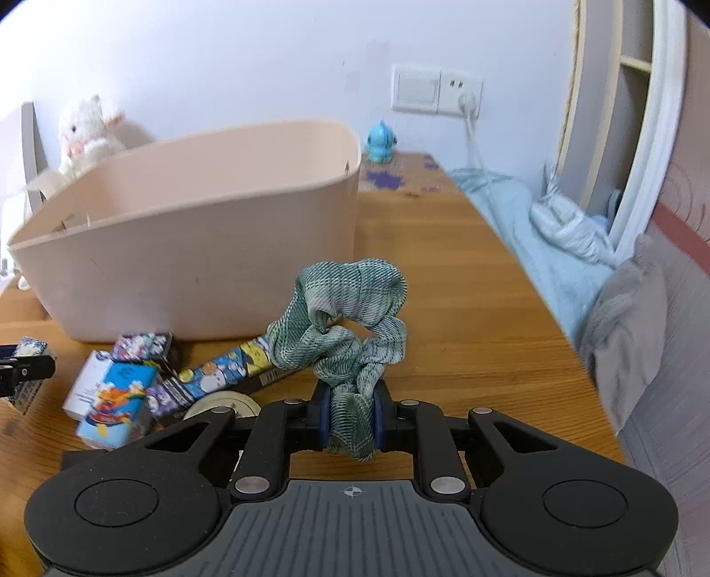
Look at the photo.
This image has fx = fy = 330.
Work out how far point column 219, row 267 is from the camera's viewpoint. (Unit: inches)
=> Point column 219, row 267 sits about 6.9 inches away.
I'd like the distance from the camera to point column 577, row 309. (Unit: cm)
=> I'd estimate 41.6 centimetres.
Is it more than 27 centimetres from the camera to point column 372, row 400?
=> Nope.
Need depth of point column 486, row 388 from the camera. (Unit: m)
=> 0.204 metres from the camera.
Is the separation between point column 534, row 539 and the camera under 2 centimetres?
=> Nope.
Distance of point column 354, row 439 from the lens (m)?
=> Maybe 0.115 metres.
